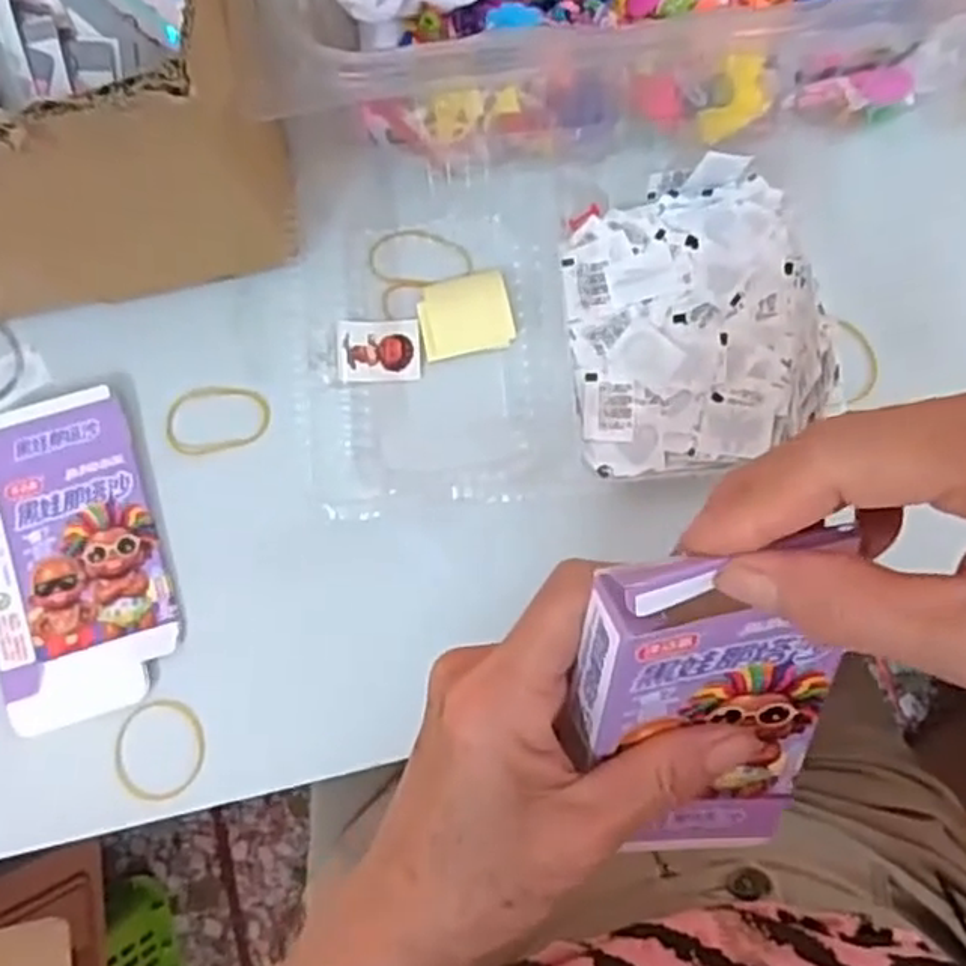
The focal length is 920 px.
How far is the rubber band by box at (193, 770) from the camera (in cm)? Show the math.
Edge pixels: (159, 698), (159, 802)
Actual size ~ 4.8 cm
Size in the image = 802 - 698 = 104 px
Distance from the camera = focal length * actual size / size in the image = 920 * 4.8 / 104 = 42.5 cm
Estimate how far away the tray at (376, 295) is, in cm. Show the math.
Edge pixels: (382, 148), (382, 508)
Actual size ~ 17.5 cm
Size in the image = 508 - 148 = 360 px
Distance from the camera = focal length * actual size / size in the image = 920 * 17.5 / 360 = 44.7 cm
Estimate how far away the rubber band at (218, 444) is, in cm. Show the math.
Edge pixels: (165, 428), (271, 410)
Actual size ~ 5.3 cm
Size in the image = sqrt((271 - 165)**2 + (428 - 410)**2) = 108 px
Distance from the camera = focal length * actual size / size in the image = 920 * 5.3 / 108 = 45.1 cm
